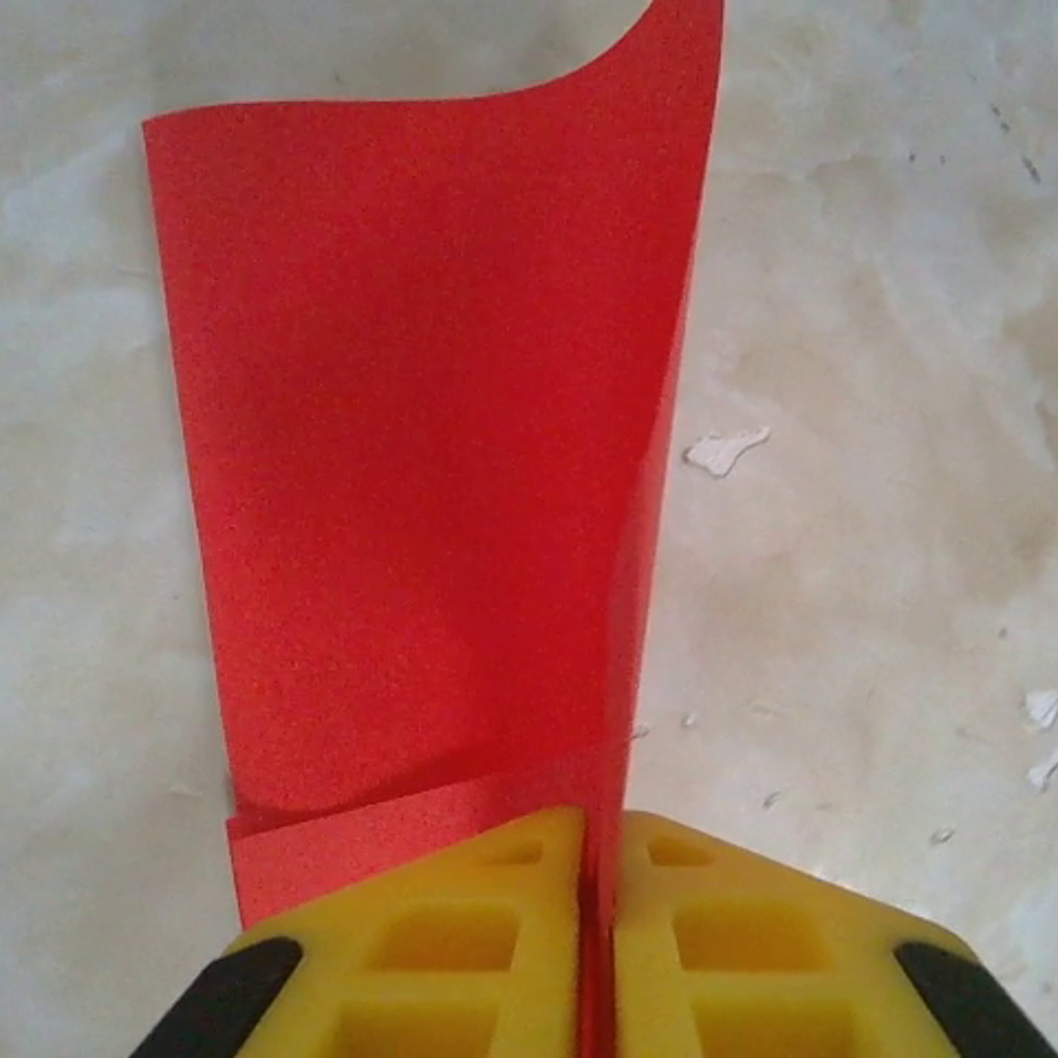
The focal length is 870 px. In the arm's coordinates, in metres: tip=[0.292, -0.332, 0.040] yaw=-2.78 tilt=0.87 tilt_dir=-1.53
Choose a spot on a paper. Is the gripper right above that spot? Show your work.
Paper: pixel (426, 296)
Where the gripper would land: (532, 852)
Gap right in the picture: about -0.021 m
Gap up in the picture: about 0.077 m
Picture right, in the arm's axes = (cos(yaw), sin(yaw)) = (cos(-2.78), sin(-2.78)) = (-0.935, -0.354)
Picture up, in the arm's axes = (-sin(yaw), cos(yaw)) = (0.354, -0.935)
Move = gap right * picture right + gap up * picture up = -0.021 * (-0.935, -0.354) + 0.077 * (0.354, -0.935) = (0.047, -0.065) m
Goal = tip + move = (0.292, -0.332) + (0.047, -0.065) = (0.339, -0.397) m
Length of the move = sqrt(0.047^2 + (-0.065)^2) = 0.080 m
Lined up (within 0.02 m)? 0.080 >= 0.02, so no
